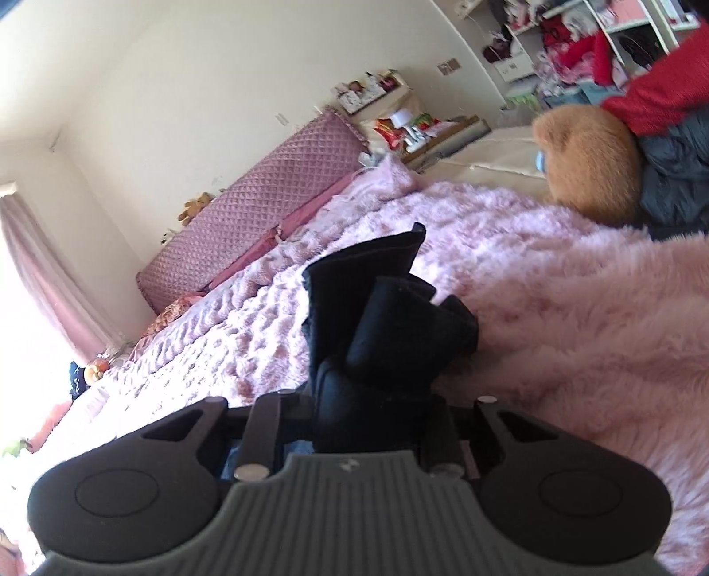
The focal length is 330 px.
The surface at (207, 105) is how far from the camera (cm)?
203.3 cm
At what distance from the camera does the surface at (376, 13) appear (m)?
1.779 m
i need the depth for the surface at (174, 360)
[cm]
106.0 cm
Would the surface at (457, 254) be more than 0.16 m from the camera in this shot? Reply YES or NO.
YES
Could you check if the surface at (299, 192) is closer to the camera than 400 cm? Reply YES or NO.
YES
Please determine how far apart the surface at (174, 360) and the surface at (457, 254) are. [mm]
1079 mm
